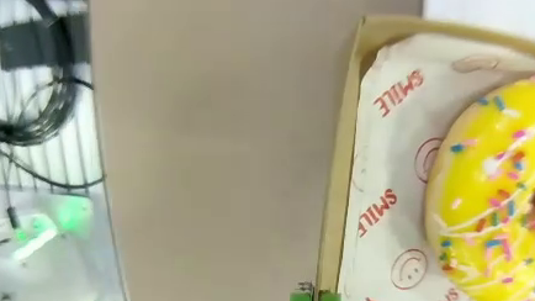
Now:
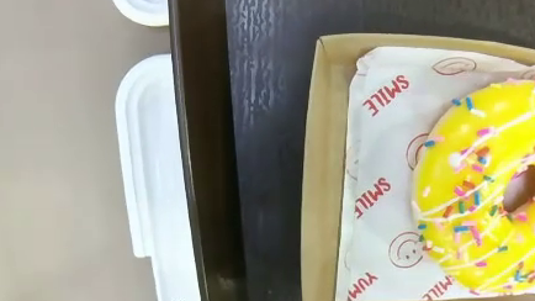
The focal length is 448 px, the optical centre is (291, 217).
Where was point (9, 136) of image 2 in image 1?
[219, 8]
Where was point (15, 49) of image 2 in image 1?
out of view
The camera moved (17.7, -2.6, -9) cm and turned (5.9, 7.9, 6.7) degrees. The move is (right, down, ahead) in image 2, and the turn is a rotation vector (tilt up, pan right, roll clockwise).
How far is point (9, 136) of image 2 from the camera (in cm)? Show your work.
Same point in image 1: (219, 8)
Lens distortion: too large to triangulate
Depth by eye: about 38.2 cm
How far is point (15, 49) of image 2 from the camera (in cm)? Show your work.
Same point in image 1: out of view, so can't triangulate
Depth by eye: about 35.3 cm
